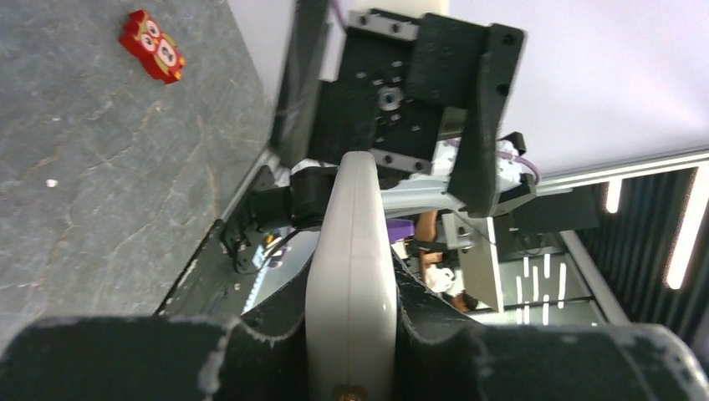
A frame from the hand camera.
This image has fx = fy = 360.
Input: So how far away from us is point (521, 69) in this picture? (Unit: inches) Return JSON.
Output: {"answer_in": 27.8}
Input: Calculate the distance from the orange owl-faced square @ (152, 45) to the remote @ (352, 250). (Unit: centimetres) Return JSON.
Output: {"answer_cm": 42.8}
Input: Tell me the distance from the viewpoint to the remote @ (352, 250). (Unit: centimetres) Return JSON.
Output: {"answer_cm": 7.8}
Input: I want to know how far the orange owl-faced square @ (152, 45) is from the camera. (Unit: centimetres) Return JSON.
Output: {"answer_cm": 39.3}
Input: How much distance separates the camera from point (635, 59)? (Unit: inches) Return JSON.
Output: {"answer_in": 26.6}
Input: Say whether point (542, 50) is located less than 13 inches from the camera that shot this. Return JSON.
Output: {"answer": false}
